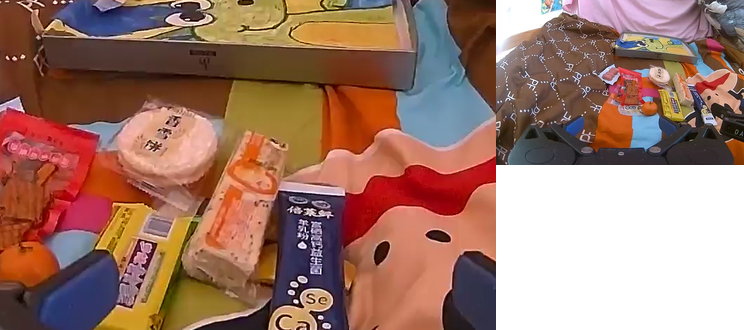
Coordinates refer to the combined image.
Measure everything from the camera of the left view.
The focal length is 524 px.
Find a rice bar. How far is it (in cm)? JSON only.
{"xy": [243, 225], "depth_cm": 28.4}
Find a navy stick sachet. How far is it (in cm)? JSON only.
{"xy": [307, 288], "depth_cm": 25.4}
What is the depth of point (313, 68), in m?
0.43
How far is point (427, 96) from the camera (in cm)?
42.3
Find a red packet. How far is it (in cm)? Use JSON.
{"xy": [28, 194], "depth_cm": 32.7}
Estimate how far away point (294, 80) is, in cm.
44.6
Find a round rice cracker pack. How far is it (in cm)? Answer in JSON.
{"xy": [167, 150], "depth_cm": 35.8}
